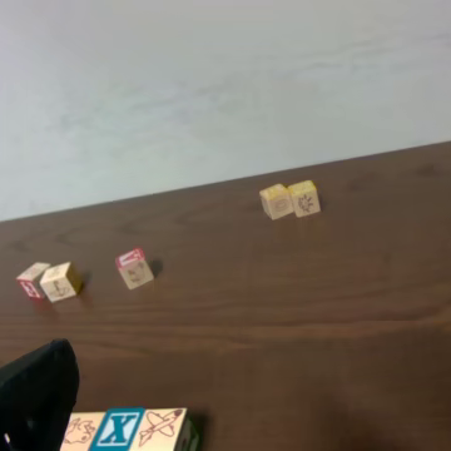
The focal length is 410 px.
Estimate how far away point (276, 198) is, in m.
0.484
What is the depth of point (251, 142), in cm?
59.3
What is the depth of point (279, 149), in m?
0.594
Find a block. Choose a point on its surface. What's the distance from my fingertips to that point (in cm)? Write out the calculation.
Where the fingertips would meet: at (268, 373), depth ~ 9.5 cm
Block: at (277, 206), depth ~ 48.9 cm
Ahead = object depth - fingertip depth = 48.9 - 9.5 = 39.4 cm
Right of the fingertips ~ 1.0 cm
Down from the fingertips ~ -5.6 cm
Distance = sqrt(ahead**2 + right**2 + down**2) = sqrt(39.4**2 + 1.0**2 + (-5.6)**2) = 39.8 cm
